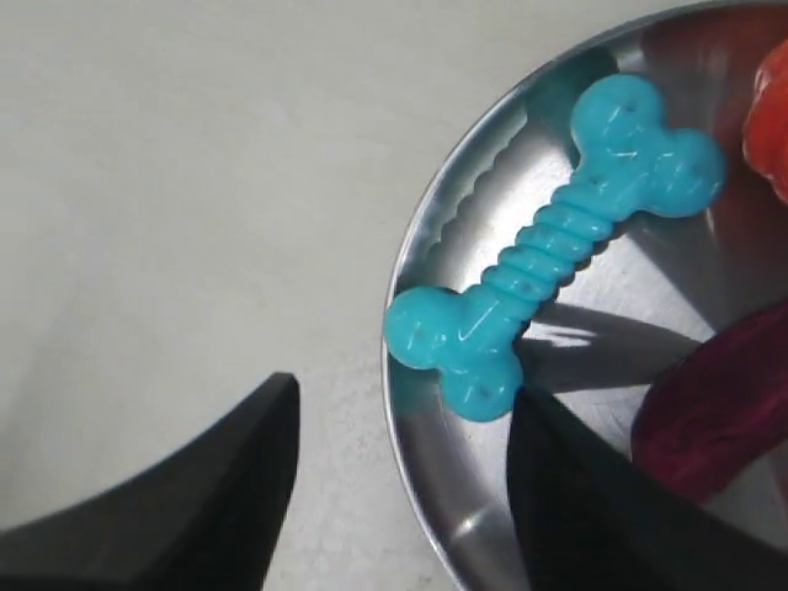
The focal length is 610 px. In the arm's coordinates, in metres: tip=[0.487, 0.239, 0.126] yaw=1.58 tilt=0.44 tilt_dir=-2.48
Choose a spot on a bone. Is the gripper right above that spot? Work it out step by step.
Bone: at (555, 248)
Spot straight below the gripper: (469, 365)
Error right in the picture ~ 0.028 m
Error up in the picture ~ 0.043 m
Picture right, in the arm's axes = (cos(yaw), sin(yaw)) = (cos(1.58), sin(1.58)) = (-0.009, 1.000)
Picture up, in the arm's axes = (-sin(yaw), cos(yaw)) = (-1.000, -0.009)
Move = error right * picture right + error up * picture up = 0.028 * (-0.009, 1.000) + 0.043 * (-1.000, -0.009) = (-0.043, 0.028) m
Goal = tip + move = (0.487, 0.239) + (-0.043, 0.028) = (0.444, 0.267) m
Length of the move = sqrt((-0.043)**2 + 0.028**2) = 0.051 m
Lined up (within 0.02 m)? 0.051 >= 0.02, so no
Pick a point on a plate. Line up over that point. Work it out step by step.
Plate: at (466, 491)
Spot straight below the gripper: (469, 365)
Error right in the picture ~ -0.003 m
Error up in the picture ~ -0.052 m
Picture right, in the arm's axes = (cos(yaw), sin(yaw)) = (cos(1.58), sin(1.58)) = (-0.009, 1.000)
Picture up, in the arm's axes = (-sin(yaw), cos(yaw)) = (-1.000, -0.009)
Move = error right * picture right + error up * picture up = -0.003 * (-0.009, 1.000) + (-0.052) * (-1.000, -0.009) = (0.052, -0.003) m
Goal = tip + move = (0.487, 0.239) + (0.052, -0.003) = (0.539, 0.236) m
Length of the move = sqrt(0.052**2 + (-0.003)**2) = 0.052 m
Already lined up (within 0.02 m)? 0.052 >= 0.02, so no
